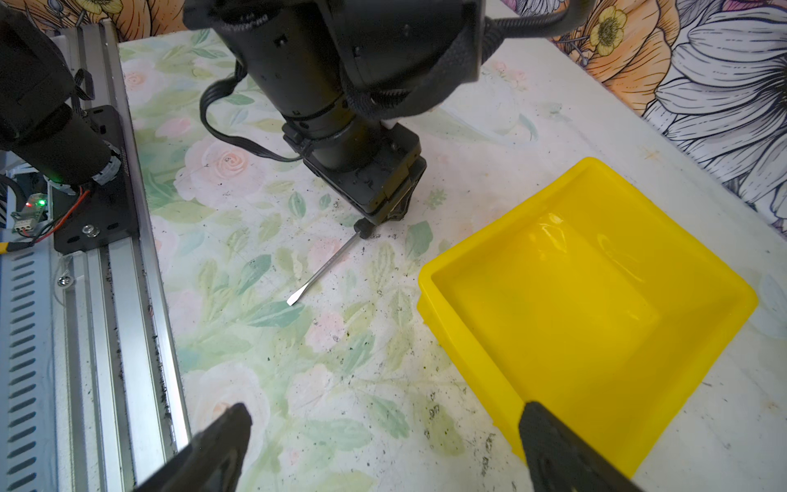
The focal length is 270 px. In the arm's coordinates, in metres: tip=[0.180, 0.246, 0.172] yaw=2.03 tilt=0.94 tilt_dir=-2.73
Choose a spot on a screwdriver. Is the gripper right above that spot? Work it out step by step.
Screwdriver: pixel (362, 229)
Spot straight below the gripper: (371, 411)
Error right in the picture: about -0.014 m
Error up in the picture: about 0.162 m
Picture right, in the arm's axes = (cos(yaw), sin(yaw)) = (cos(2.03), sin(2.03)) = (-0.443, 0.896)
Picture up, in the arm's axes = (-sin(yaw), cos(yaw)) = (-0.896, -0.443)
Move = error right * picture right + error up * picture up = -0.014 * (-0.443, 0.896) + 0.162 * (-0.896, -0.443) = (-0.139, -0.084) m
Target = tip + move = (0.180, 0.246) + (-0.139, -0.084) = (0.041, 0.162) m
Distance to move = sqrt((-0.139)^2 + (-0.084)^2) = 0.162 m
Lined up (within 0.02 m)? 0.162 >= 0.02, so no
